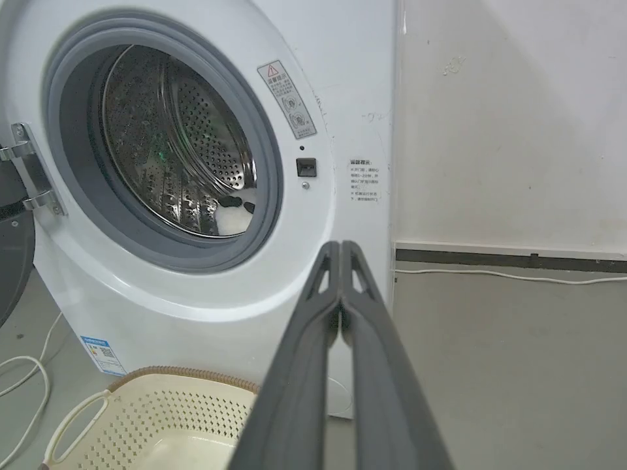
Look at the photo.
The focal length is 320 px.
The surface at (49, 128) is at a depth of 17.1in.
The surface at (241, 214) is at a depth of 24.0in.
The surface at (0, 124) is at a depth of 17.6in.
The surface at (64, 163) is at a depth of 18.2in.
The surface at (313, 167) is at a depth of 14.2in.
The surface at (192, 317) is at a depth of 20.8in.
